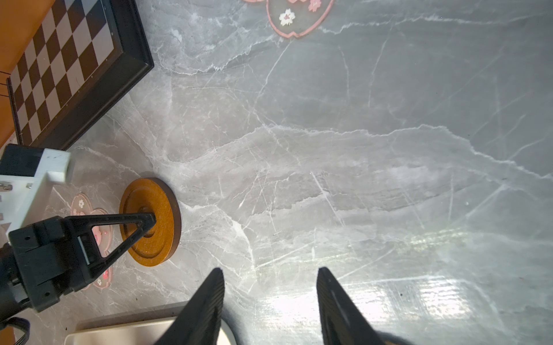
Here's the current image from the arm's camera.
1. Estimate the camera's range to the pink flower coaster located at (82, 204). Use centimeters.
The camera is 33.1 centimeters from the pink flower coaster located at (82, 204).
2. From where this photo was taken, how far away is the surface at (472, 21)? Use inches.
About 5.3 inches.
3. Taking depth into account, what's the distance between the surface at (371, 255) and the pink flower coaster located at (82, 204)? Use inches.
Around 17.3 inches, point to point.
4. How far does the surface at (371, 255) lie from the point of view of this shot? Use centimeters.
Its depth is about 16.1 centimeters.
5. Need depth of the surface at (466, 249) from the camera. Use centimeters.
13.7 centimeters or so.
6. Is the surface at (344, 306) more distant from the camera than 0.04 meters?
yes
